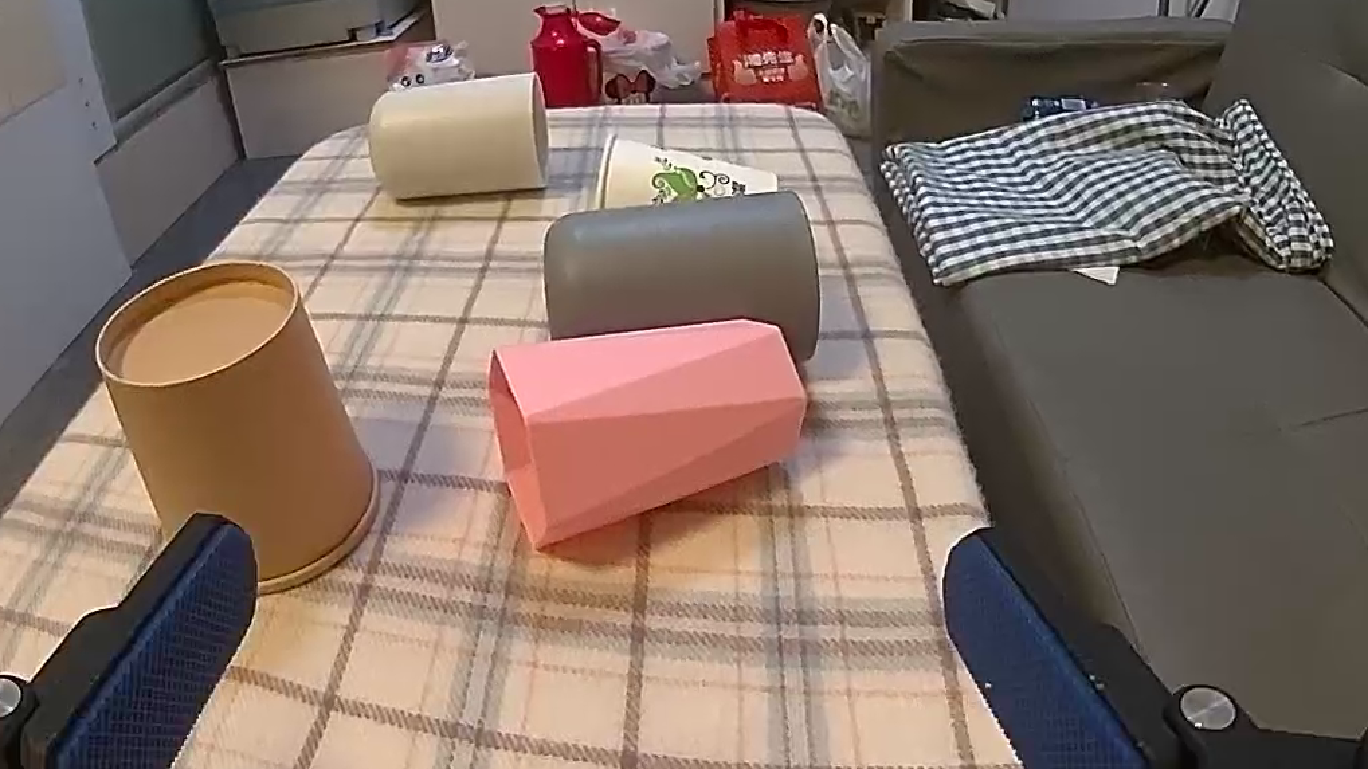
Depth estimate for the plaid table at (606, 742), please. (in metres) 0.203 metres
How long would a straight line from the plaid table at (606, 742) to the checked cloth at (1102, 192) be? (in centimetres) 81.9 centimetres
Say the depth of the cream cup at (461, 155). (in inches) 18.6 inches
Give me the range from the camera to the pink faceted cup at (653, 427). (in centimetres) 24.7 centimetres
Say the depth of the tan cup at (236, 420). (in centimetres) 22.7 centimetres
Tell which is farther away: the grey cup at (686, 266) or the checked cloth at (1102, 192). the checked cloth
